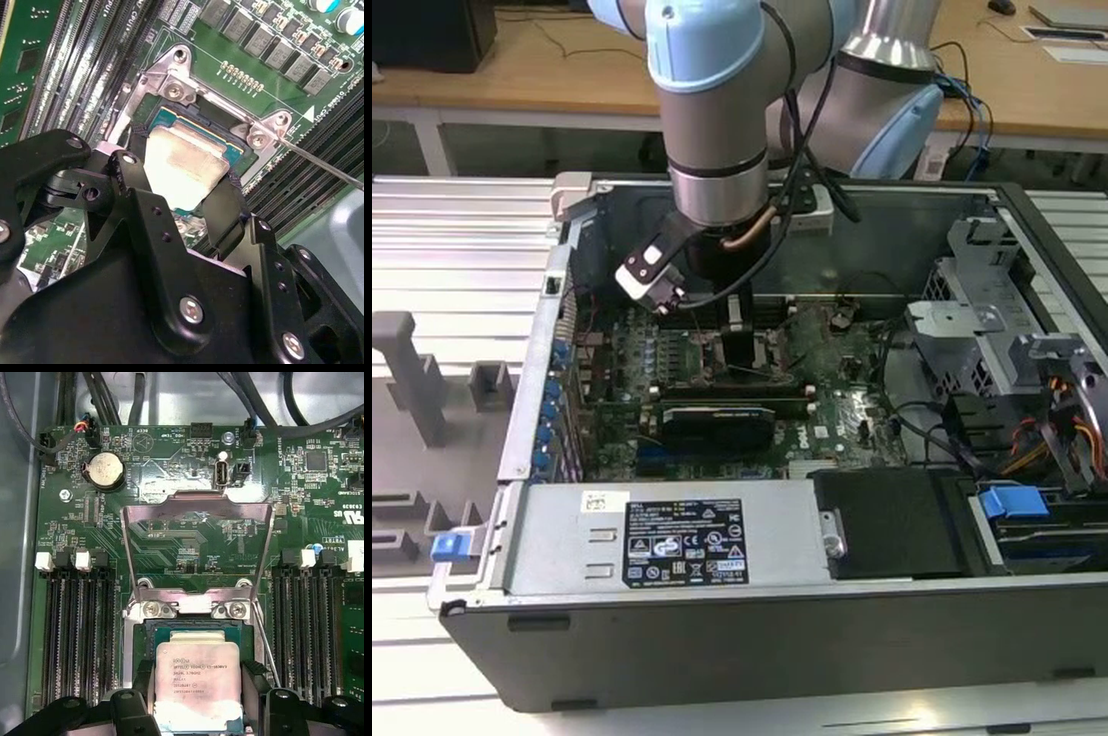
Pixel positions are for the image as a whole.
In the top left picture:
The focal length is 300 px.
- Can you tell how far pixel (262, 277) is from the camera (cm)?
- 8.7 centimeters
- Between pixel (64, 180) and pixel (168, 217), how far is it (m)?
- 0.036 meters
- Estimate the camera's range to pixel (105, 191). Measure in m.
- 0.101 meters
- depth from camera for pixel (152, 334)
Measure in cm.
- 6.0 centimeters
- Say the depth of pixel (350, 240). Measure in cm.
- 16.3 centimeters
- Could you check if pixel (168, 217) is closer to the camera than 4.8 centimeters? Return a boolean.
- false
